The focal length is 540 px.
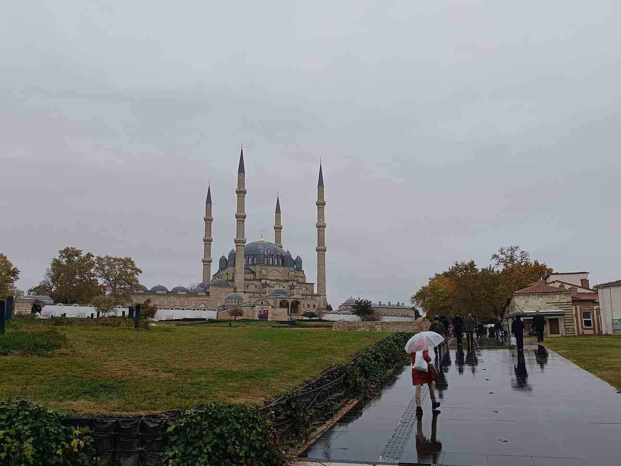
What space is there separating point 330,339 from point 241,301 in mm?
48193

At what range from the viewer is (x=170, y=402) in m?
8.29

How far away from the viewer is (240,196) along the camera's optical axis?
74412mm

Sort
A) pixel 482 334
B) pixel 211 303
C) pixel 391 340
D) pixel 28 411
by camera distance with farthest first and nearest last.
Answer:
1. pixel 211 303
2. pixel 482 334
3. pixel 391 340
4. pixel 28 411

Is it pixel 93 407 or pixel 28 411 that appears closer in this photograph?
pixel 28 411

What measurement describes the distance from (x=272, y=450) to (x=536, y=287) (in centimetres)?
3349

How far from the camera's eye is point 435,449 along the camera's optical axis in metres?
6.95

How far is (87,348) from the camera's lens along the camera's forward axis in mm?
14350

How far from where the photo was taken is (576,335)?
32.9 metres

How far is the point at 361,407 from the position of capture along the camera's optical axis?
10.2 metres

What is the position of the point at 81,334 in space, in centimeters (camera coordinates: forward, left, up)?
(1770, 744, -332)

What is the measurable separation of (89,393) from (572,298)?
33612 mm

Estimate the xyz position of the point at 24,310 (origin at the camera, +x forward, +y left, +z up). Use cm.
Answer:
(4610, 2419, -663)

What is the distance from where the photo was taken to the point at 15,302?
49.0 metres

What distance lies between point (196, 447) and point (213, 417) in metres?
0.39

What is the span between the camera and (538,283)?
125ft

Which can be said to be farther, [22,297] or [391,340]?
[22,297]

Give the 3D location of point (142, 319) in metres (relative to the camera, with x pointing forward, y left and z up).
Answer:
(25.37, 7.83, -4.07)

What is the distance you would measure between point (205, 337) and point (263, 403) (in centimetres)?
1244

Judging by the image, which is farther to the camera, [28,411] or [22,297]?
[22,297]

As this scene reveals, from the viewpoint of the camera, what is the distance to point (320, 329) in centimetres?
4115

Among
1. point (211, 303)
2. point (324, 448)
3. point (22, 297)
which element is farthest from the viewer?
point (211, 303)

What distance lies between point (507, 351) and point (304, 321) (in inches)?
1367
